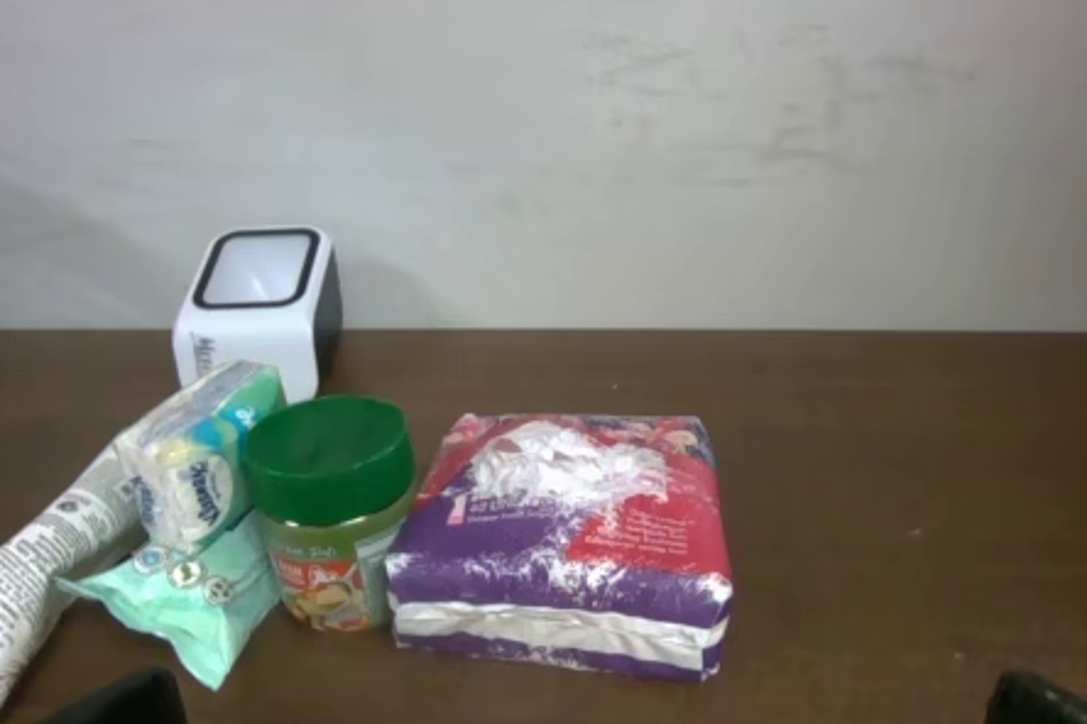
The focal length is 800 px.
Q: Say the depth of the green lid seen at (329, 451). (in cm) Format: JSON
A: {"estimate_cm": 31.4}
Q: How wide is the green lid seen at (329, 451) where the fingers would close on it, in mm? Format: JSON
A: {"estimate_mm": 62}
